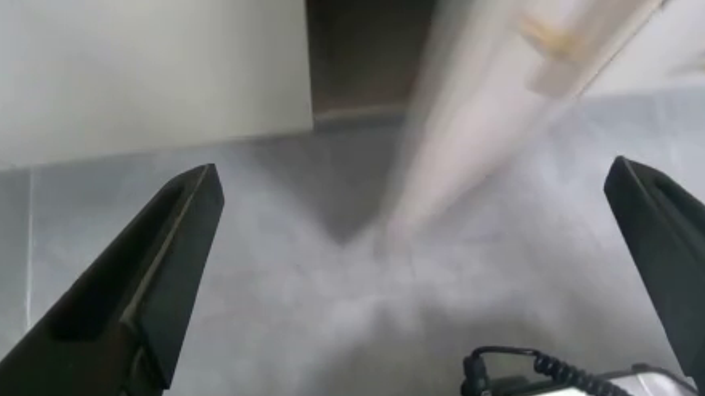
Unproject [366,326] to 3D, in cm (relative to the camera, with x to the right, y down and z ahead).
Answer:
(2.0, 18.2, 74.3)

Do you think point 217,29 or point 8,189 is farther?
point 8,189

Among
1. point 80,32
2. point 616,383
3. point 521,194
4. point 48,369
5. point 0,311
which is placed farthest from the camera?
point 521,194

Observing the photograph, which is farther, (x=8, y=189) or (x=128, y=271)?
(x=8, y=189)

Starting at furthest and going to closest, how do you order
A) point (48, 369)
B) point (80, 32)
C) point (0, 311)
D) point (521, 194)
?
1. point (521, 194)
2. point (0, 311)
3. point (80, 32)
4. point (48, 369)

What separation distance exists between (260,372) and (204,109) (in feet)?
1.202

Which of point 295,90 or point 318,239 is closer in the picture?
point 295,90

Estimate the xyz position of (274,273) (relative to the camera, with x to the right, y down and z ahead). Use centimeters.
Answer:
(-10.9, 10.7, 75.0)

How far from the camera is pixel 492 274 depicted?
0.773 meters

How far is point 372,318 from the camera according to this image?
2.448 ft

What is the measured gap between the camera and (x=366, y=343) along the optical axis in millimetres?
737

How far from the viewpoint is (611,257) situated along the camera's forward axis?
0.799 metres

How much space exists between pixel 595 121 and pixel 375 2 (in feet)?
1.327

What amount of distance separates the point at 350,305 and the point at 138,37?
0.453 meters

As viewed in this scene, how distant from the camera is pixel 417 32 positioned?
794 millimetres

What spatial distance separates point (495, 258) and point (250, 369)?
38.7 cm

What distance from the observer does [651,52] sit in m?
0.616

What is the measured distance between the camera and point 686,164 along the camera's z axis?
0.844 m

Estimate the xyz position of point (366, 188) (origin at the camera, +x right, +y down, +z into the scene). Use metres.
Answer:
(0.021, -0.015, 0.782)

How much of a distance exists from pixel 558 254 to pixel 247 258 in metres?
0.467

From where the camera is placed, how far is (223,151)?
0.780 metres

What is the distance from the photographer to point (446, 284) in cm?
76.5

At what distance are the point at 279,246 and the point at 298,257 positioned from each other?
0.032 meters
